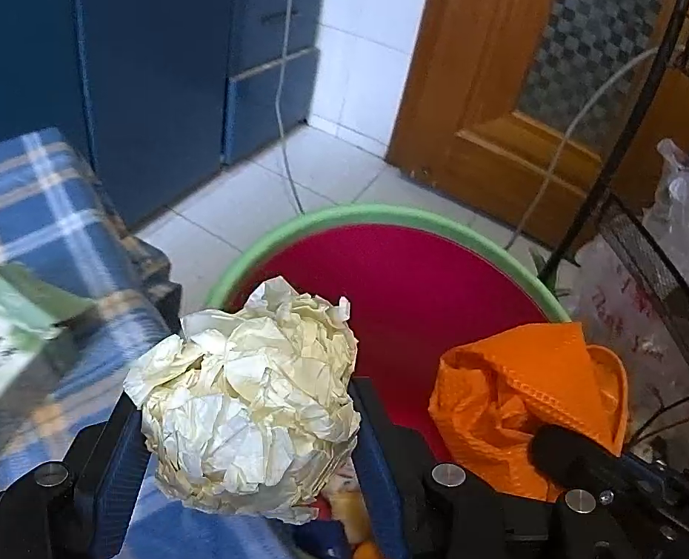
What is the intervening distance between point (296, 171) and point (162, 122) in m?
0.46

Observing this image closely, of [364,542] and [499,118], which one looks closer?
[364,542]

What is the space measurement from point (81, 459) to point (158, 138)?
88.2 cm

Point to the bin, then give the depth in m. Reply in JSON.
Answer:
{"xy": [384, 214], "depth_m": 0.303}

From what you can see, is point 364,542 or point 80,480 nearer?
point 80,480

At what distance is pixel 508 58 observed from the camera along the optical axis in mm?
946

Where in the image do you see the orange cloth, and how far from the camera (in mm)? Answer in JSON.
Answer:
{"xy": [518, 399], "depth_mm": 144}

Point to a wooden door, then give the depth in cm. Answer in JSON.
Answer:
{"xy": [525, 44], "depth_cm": 90.5}

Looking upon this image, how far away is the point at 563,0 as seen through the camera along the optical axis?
80.3 centimetres

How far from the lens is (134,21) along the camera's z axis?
2.005ft

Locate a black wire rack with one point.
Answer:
(668, 270)

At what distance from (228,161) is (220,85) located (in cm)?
23.0

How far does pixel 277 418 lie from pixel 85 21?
0.70 m

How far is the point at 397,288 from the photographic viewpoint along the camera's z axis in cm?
33.9

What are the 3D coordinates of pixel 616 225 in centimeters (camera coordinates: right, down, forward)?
(29.4, -5.4, 42.5)

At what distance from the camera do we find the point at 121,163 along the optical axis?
77.5 centimetres

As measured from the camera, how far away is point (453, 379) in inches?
6.29

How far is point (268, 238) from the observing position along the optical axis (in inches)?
10.66

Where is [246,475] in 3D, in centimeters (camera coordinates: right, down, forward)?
(-1.8, 3.8, 8.2)

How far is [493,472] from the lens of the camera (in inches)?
5.84

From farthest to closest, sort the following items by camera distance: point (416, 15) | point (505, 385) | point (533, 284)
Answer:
point (416, 15), point (533, 284), point (505, 385)
